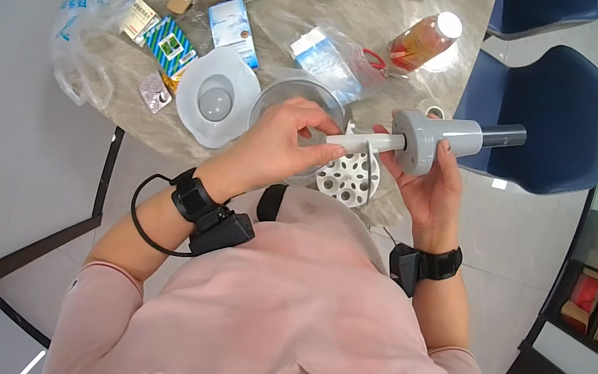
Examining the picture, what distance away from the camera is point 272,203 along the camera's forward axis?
1.416 ft

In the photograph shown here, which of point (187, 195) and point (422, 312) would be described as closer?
point (187, 195)

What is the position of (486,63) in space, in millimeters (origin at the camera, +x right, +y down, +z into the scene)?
(649, -424, 877)

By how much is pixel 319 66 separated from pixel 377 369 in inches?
18.84

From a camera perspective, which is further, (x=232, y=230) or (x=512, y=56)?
(x=512, y=56)

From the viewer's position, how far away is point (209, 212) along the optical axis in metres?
0.31

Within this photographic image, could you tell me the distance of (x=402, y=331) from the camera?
27.5 cm

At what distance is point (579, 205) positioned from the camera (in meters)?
1.45

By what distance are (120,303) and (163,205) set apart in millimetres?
111

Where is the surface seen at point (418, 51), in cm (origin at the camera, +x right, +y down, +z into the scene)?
(19.5, -22.3, 45.3)

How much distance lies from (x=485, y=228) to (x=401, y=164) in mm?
1453

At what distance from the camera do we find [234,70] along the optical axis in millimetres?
509

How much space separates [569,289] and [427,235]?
2053mm

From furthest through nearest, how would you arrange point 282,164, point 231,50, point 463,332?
1. point 231,50
2. point 463,332
3. point 282,164

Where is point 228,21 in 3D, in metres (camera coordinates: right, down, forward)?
(-0.136, -0.298, 0.500)

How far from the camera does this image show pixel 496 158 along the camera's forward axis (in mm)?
888

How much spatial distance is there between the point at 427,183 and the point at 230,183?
23.3cm

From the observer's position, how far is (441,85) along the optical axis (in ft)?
1.89

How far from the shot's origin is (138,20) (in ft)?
1.64

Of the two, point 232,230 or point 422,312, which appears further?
point 422,312

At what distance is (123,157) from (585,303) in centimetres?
277.5

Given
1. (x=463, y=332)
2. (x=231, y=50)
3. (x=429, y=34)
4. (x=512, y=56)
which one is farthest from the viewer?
(x=512, y=56)

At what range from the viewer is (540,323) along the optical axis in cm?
150.5
